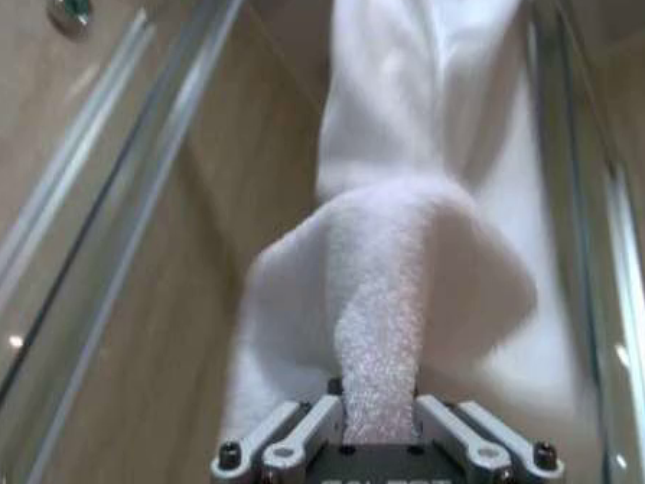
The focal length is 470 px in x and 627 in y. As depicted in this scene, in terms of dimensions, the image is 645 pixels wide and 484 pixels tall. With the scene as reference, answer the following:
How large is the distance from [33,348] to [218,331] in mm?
693

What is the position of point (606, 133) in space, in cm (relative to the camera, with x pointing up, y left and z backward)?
(18.5, -64.8, -103.2)

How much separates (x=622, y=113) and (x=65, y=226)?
1.292m

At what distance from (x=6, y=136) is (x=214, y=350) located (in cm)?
55.5

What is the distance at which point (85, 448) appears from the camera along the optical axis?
0.928m

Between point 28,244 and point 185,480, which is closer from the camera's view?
point 28,244

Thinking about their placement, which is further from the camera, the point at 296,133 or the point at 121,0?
the point at 296,133

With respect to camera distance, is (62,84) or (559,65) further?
(62,84)

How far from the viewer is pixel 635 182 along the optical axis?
104.2 cm

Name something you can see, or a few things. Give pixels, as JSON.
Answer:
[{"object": "towel", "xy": [422, 185]}]

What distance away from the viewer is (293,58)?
1.589 meters

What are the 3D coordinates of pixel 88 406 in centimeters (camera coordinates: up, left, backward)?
(-24.1, 45.5, -94.4)

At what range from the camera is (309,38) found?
1.524 meters

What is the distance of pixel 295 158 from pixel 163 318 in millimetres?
628

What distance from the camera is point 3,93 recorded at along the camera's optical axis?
0.934m

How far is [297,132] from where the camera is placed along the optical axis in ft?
5.226

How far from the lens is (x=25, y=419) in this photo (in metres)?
0.478

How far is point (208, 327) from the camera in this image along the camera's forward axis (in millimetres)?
1190
